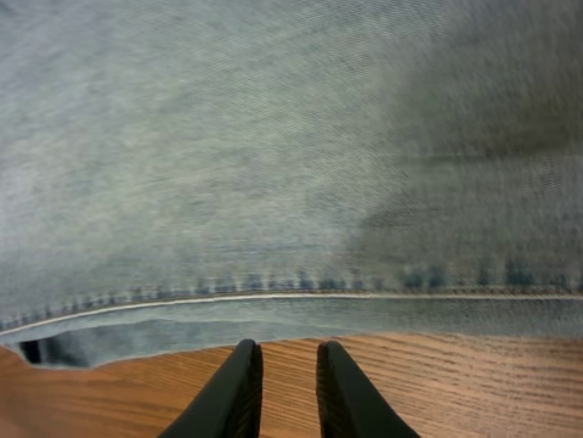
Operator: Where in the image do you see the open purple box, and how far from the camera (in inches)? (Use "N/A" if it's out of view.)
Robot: N/A
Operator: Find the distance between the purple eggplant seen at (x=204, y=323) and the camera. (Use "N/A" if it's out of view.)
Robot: N/A
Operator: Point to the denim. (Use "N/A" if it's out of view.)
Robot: (x=266, y=158)
